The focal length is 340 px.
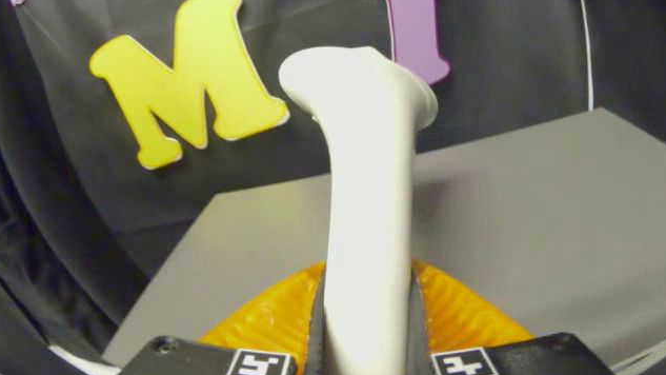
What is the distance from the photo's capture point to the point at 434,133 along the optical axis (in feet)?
2.06

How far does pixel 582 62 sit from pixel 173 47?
30.16 inches

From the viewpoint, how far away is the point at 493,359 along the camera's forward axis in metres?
0.07

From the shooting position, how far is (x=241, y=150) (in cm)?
64.0

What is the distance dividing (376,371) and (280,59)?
1.844 feet

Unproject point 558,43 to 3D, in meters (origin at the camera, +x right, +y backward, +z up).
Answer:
(0.398, -0.448, 0.276)

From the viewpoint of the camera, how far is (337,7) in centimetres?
49.3

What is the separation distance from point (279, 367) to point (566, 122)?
0.42 metres

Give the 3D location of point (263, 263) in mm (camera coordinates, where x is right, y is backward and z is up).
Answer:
(-62, -292, -79)

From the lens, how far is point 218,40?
0.53 m

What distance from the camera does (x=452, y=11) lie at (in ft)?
1.58

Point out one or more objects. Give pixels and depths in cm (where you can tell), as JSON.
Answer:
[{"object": "steamer", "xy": [366, 229]}, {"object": "desk", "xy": [582, 219], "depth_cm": 20.4}]

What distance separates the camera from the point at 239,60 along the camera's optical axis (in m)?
0.55

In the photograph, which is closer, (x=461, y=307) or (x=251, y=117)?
(x=461, y=307)

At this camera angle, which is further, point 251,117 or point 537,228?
point 251,117

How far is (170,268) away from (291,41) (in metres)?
0.45

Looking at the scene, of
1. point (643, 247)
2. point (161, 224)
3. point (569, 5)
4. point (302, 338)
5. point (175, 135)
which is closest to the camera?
point (302, 338)

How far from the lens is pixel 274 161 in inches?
25.68
